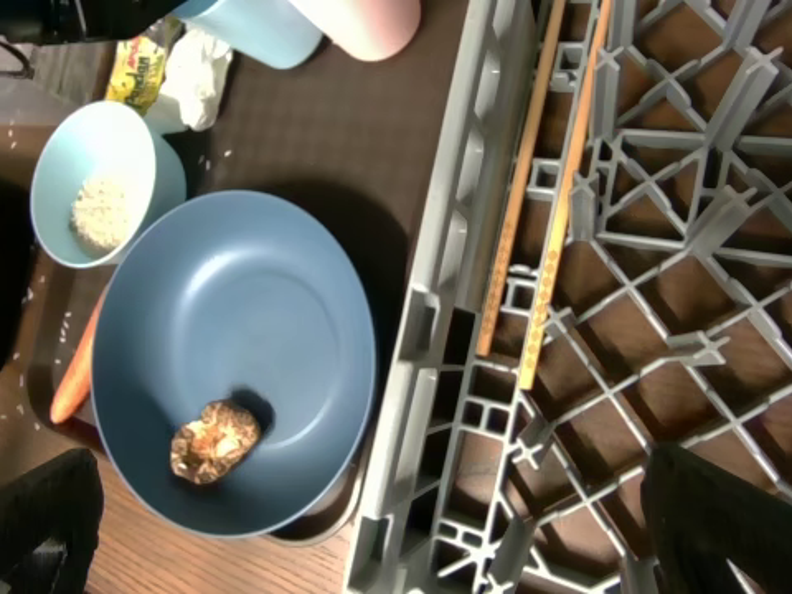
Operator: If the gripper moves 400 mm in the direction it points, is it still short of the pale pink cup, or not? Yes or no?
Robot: No
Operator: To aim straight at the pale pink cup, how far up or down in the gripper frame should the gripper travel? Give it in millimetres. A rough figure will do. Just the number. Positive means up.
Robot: +84
